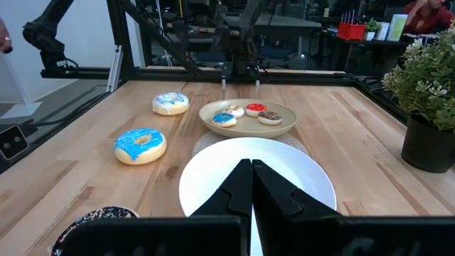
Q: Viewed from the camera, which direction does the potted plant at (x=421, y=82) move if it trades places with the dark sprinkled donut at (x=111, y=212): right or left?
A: Left
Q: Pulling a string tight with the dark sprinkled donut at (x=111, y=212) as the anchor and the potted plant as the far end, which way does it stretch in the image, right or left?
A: Right
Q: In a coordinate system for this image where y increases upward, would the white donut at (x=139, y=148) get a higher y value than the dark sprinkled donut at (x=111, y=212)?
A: Yes
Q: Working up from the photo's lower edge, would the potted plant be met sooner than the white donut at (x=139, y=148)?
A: No
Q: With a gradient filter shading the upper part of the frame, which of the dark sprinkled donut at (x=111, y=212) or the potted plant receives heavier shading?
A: The potted plant
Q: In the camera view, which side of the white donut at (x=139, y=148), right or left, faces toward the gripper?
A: Right
